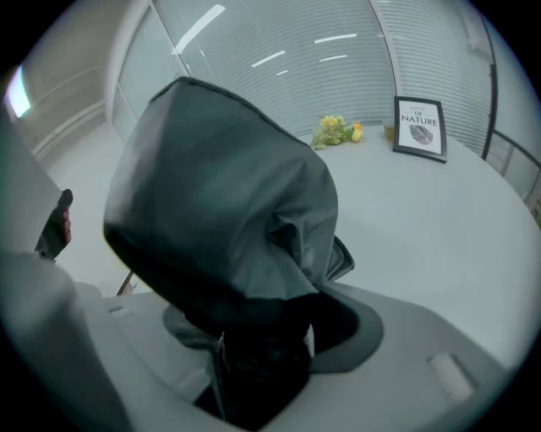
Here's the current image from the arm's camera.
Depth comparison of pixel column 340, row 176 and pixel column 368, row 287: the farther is pixel column 340, row 176.
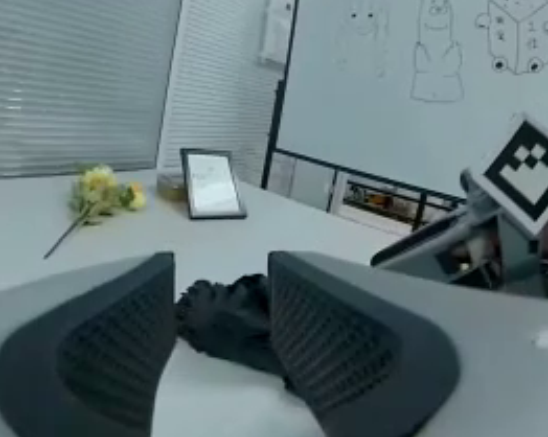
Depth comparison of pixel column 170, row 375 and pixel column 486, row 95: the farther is pixel column 486, row 95.
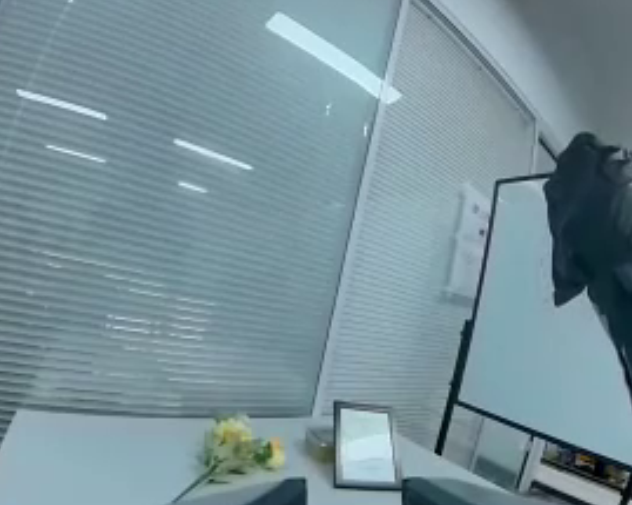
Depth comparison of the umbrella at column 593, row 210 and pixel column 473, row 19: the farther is pixel column 473, row 19.
